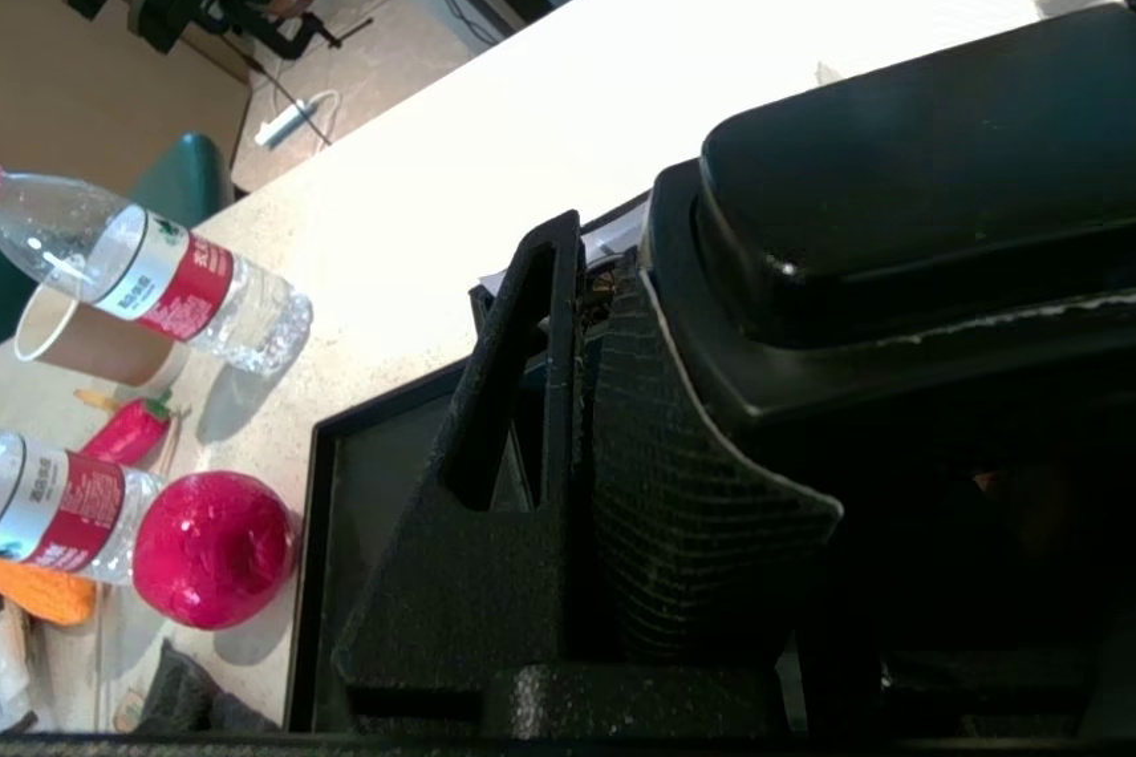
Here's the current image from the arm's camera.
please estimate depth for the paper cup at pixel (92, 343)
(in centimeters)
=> Roughly 58.4 centimeters from the viewpoint.
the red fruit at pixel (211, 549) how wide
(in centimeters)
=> 7.9 centimeters
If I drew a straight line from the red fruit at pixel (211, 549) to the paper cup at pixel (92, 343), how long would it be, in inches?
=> roughly 9.5 inches
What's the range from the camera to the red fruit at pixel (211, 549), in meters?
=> 0.423 meters or so.
